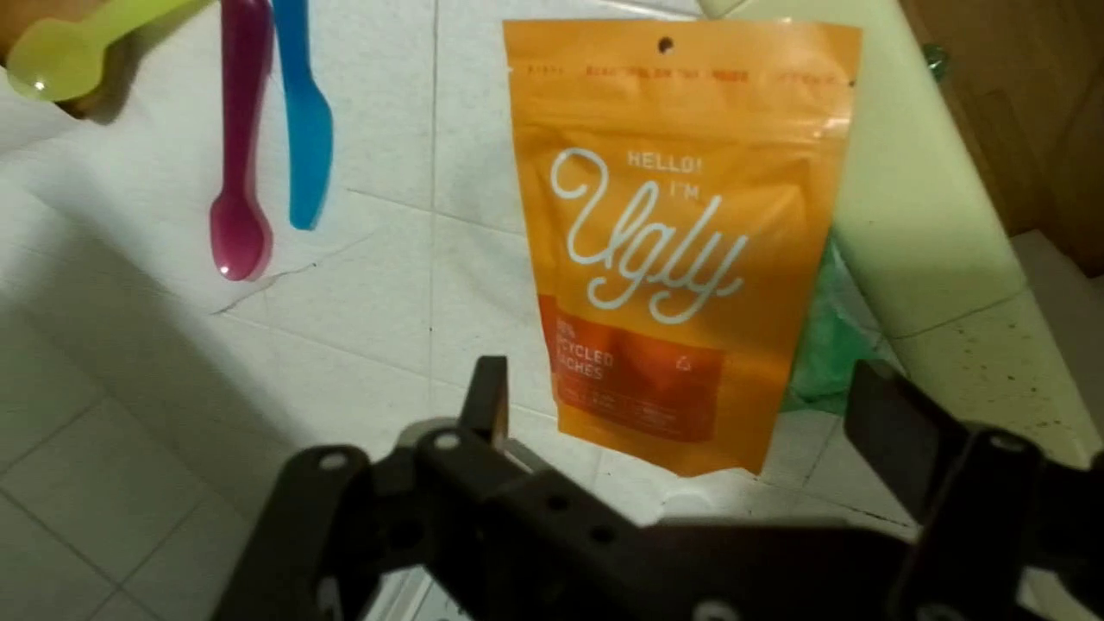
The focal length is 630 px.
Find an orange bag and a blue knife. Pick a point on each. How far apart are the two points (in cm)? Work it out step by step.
Orange bag: at (673, 233), depth ≈ 25.2 cm
Blue knife: at (308, 147), depth ≈ 31.5 cm
Offset in the image plane ≈ 17.7 cm
Depth offset = 31.5 − 25.2 = 6.3 cm
Straight-line distance = √(offset in the image plane² + depth offset²) = √(17.7² + 6.3²) = 18.8 cm
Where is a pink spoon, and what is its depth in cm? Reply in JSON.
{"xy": [242, 147], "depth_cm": 32.3}
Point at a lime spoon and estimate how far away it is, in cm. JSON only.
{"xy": [65, 56], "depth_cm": 29.7}
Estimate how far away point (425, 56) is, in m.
0.274
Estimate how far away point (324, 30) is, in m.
0.281
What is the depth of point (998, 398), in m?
0.278
